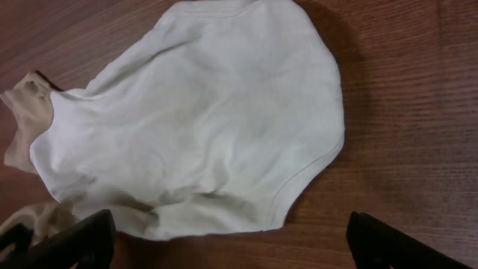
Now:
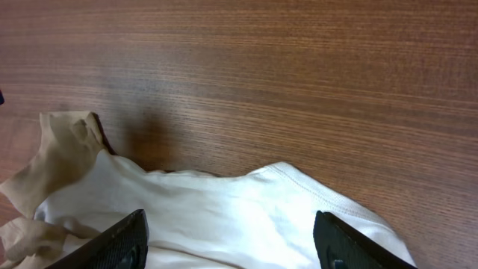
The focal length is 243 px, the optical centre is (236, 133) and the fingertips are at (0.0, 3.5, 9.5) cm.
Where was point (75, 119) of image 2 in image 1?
[23, 83]
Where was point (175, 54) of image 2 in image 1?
out of view
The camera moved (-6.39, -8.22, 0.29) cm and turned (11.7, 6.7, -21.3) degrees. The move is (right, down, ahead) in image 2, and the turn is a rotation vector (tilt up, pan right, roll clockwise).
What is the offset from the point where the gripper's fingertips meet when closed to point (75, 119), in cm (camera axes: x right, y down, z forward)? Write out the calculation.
Match in image 1: (23, 83)
Lens distortion: small
Without the rotation = (23, 83) rotated by (-11.7, -6.7, 21.3) degrees = (9, 47)
Disparity in y = 47 - 119 = -72 px
Pixels from centre = 47 - 133 = -86 px
Depth = (focal length * move down - pixels from centre * move ahead) / disparity = (243 * (-8.22) - (-86) * 0.29) / (-72) = (-1997.46 - (-24.94)) / (-72) = -1972.52 / (-72) = 27.4 cm
Right of the camera: about -18.4 cm
Down from the camera: about -1.6 cm
Offset = (right, down, depth) - fingertips = (-18.4, -1.6, 27.4) - (0.0, 3.5, 9.5) = (-18.4, -5.1, 17.9) cm
Between the fingers? no
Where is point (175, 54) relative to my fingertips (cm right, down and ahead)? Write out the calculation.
Match in image 1: out of view, so can't triangulate
Estimated depth: about 25.1 cm
Right of the camera = (x - centre x) * depth / focal length = (175 - 236) * 25.1 / 243 = -6.3 cm
Down from the camera = (y - centre y) * depth / focal length = (54 - 133) * 25.1 / 243 = -8.2 cm
Offset = (right, down, depth) - fingertips = (-6.3, -8.2, 25.1) - (0.0, 3.5, 9.5) = (-6.3, -11.7, 15.6) cm
Between the fingers? no
